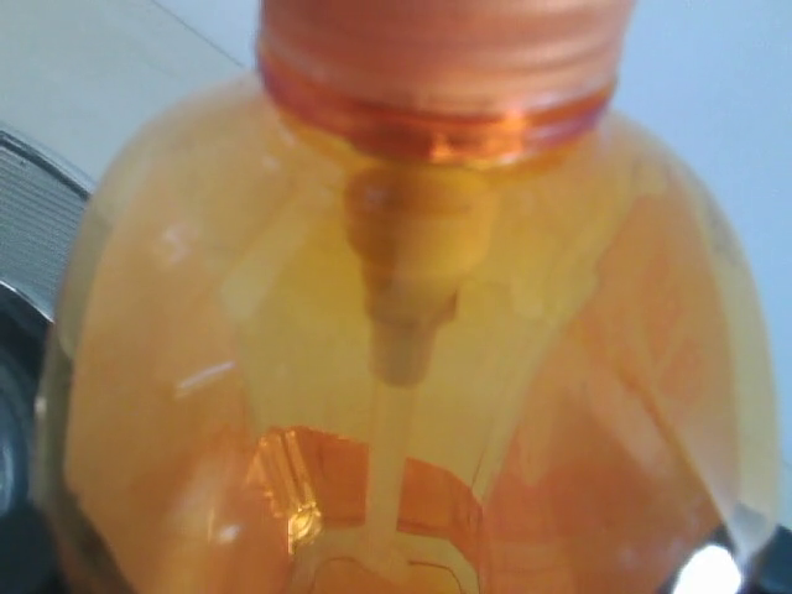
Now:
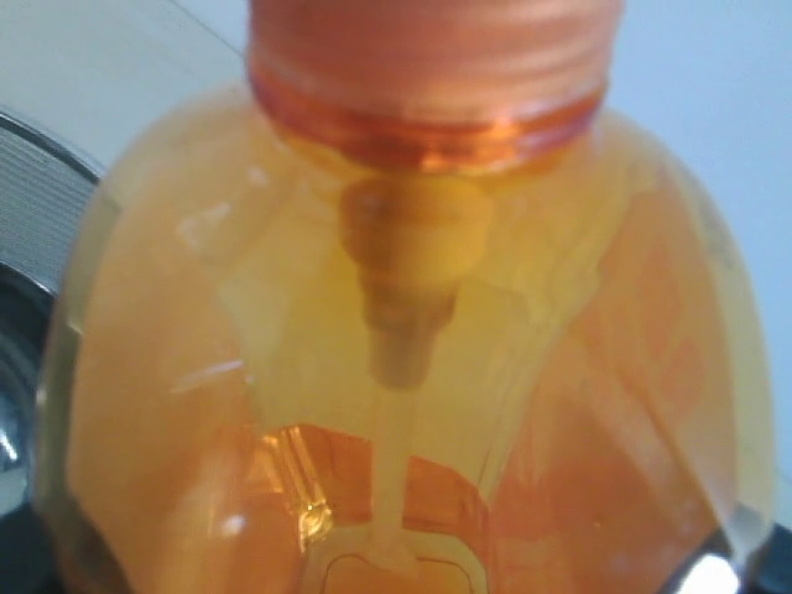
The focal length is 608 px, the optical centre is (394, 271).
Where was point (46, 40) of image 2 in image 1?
[27, 46]
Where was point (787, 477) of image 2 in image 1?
[788, 462]
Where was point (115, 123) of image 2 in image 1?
[100, 127]
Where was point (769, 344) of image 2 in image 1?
[765, 330]
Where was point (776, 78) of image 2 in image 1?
[764, 61]
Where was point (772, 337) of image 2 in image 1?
[769, 322]
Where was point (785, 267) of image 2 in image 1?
[779, 252]
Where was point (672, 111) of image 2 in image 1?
[661, 98]
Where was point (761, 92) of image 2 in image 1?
[750, 75]
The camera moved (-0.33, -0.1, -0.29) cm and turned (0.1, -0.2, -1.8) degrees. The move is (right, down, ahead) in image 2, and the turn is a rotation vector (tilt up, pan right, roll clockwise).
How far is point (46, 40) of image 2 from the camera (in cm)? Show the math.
Same point in image 1: (27, 46)
Lens distortion: small
Corrected for the turn = (27, 46) rotated by (-0.1, 0.2, 1.8) degrees = (37, 36)
Disparity in x = 37 - 46 = -9 px, too small to triangulate
Depth by eye: about 36.0 cm
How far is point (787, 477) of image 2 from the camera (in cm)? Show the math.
Same point in image 1: (788, 462)
Lens distortion: small
Corrected for the turn = (788, 462) rotated by (-0.1, 0.2, 1.8) degrees = (785, 476)
Disparity in x = 785 - 787 = -2 px, too small to triangulate
Depth by eye: about 43.1 cm
